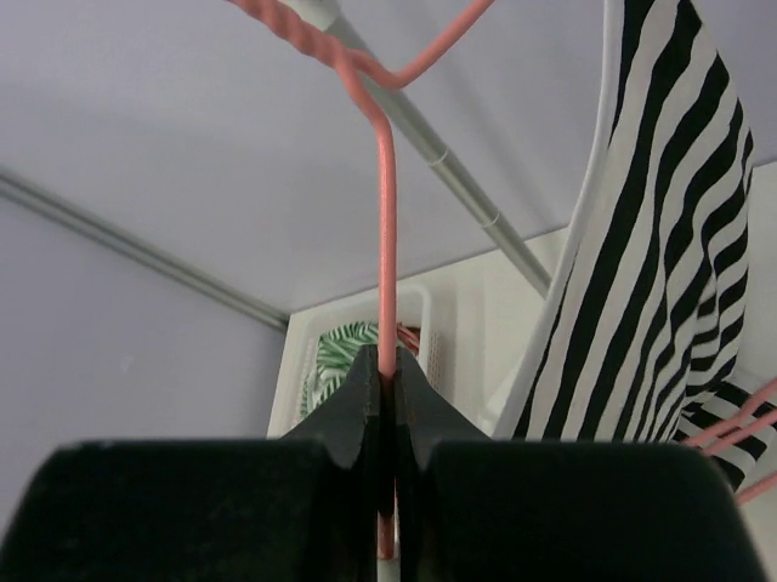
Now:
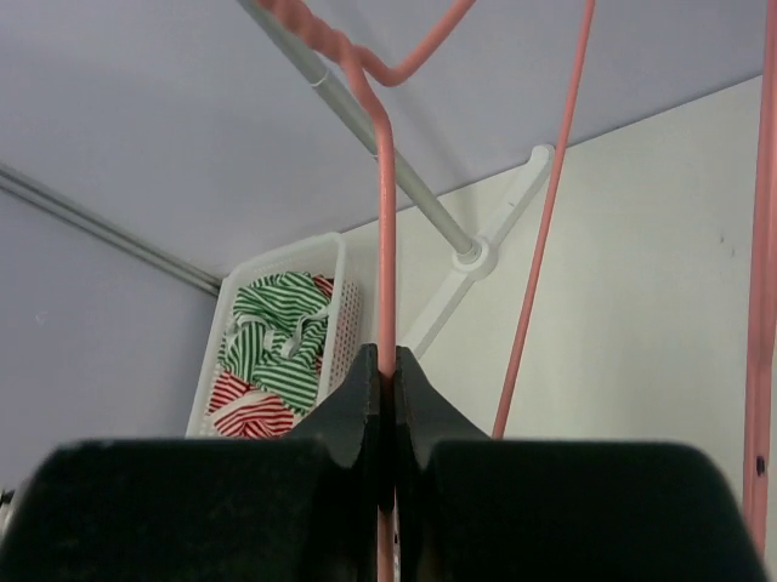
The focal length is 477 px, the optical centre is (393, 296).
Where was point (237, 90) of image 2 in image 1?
[325, 144]
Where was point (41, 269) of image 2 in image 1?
[124, 315]
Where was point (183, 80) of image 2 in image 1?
[273, 136]
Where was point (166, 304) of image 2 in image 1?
[237, 342]
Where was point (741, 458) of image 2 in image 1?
out of view
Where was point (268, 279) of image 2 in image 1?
[348, 329]
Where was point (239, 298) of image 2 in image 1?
[322, 352]
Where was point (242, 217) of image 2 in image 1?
[316, 259]
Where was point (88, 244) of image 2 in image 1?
[165, 286]
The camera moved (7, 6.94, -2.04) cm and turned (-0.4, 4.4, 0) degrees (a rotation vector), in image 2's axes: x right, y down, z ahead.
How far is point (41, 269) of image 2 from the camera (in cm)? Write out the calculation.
Same point in image 1: (124, 315)
Lens distortion: small
With the camera's turn undone = (124, 315) rotated by (0.4, -4.4, 0) degrees = (74, 313)
Shift in y = 313 - 269 = 44 px
Pixels from centre = 313 - 296 = 17 px
Depth = (focal length * move down - pixels from centre * move ahead) / shift = (477 * 6.94 - 17 * (-2.04)) / 44 = (3310.38 - (-34.68)) / 44 = 3345.06 / 44 = 76.0 cm
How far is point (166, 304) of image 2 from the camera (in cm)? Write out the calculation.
Same point in image 1: (237, 342)
Lens distortion: small
With the camera's turn undone = (237, 342) rotated by (0.4, -4.4, 0) degrees = (195, 340)
Shift in y = 340 - 304 = 36 px
Pixels from centre = 340 - 296 = 44 px
Depth = (focal length * move down - pixels from centre * move ahead) / shift = (477 * 6.94 - 44 * (-2.04)) / 36 = (3310.38 - (-89.76)) / 36 = 3400.14 / 36 = 94.4 cm
